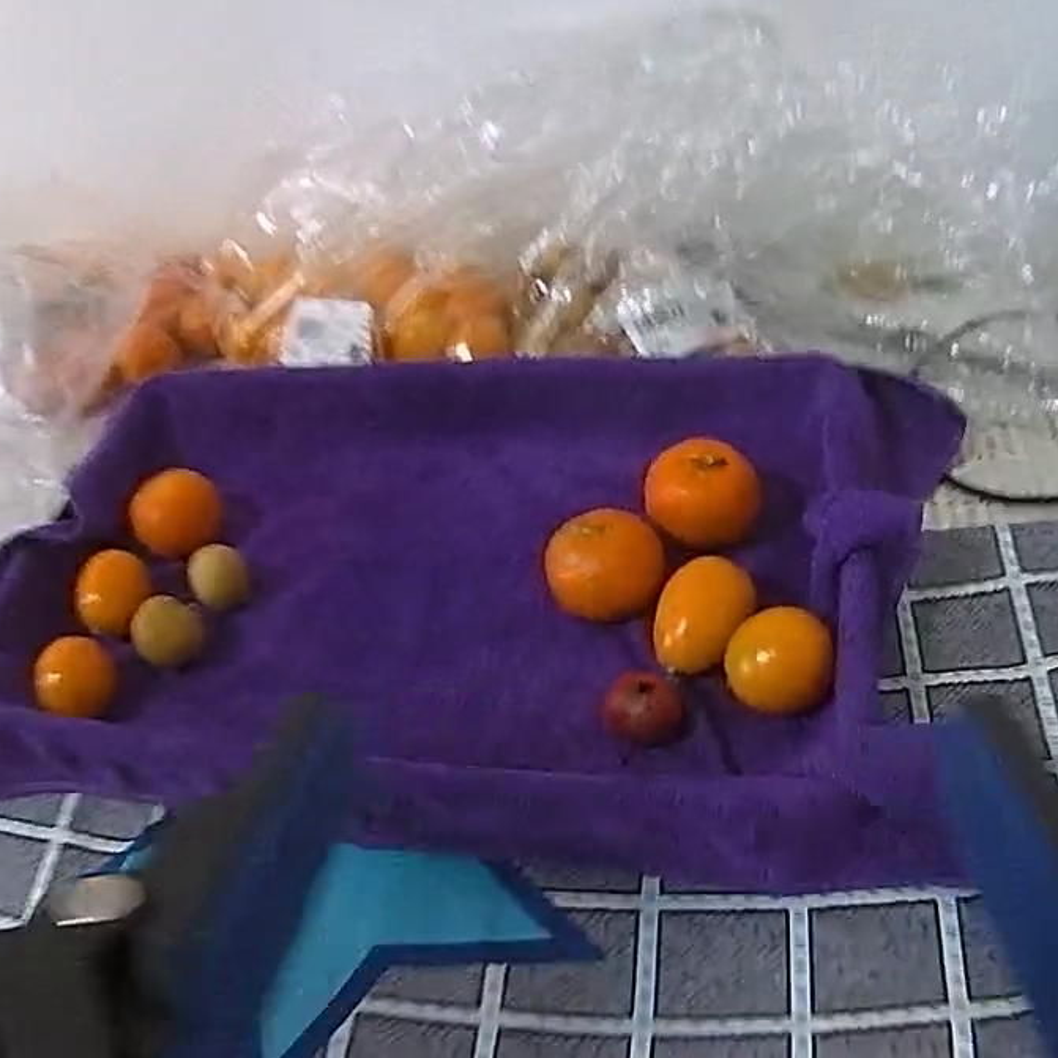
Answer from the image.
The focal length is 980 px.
Input: Please work out how wide the large orange at (599, 558) is. Measure in centimeters.
Output: My estimate is 4.2 cm.
Input: Need to know the nearer one: the small red fruit at (644, 707) or the purple towel at (398, 500).
Output: The small red fruit is the nearer one.
